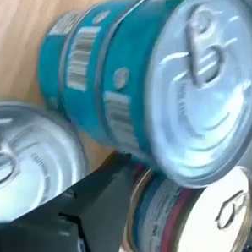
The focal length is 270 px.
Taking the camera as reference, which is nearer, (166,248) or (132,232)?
(166,248)

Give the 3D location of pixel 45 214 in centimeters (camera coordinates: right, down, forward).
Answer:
(-1.8, 2.0, 6.6)

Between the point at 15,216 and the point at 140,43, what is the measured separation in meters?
0.10

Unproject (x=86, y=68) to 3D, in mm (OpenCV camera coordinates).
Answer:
(-17, -25, 124)

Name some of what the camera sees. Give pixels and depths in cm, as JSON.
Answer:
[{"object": "silver lid", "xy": [208, 79], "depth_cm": 11.3}]

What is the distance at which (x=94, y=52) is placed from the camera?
0.12 meters

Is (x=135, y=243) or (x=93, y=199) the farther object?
(x=135, y=243)

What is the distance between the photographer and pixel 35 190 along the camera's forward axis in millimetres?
145

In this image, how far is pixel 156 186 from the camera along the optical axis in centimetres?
16.3

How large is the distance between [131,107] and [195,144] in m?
0.03

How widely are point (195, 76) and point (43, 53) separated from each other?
8.9 cm

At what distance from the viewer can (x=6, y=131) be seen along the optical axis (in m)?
0.13

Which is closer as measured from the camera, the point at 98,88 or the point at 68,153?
the point at 98,88

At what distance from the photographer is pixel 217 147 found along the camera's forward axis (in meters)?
0.12

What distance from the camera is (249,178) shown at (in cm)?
18.9

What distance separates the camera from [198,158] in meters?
0.12

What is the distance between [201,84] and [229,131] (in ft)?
0.10

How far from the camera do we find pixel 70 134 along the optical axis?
14.8cm
